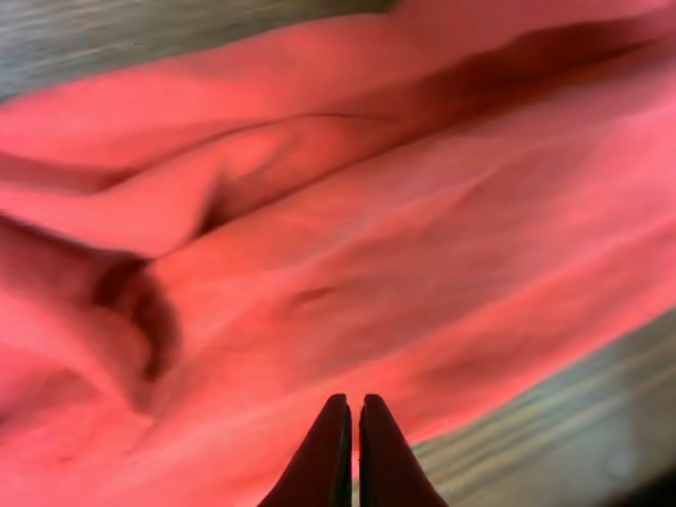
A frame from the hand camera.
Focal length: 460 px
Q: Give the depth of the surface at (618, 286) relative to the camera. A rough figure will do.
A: Maybe 8 inches.
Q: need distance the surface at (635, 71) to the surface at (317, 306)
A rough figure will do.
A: I get 6 inches.
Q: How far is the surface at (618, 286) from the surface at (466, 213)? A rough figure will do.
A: Estimated: 4 inches.
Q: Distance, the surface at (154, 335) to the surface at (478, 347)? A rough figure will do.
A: Best guess: 5 inches.
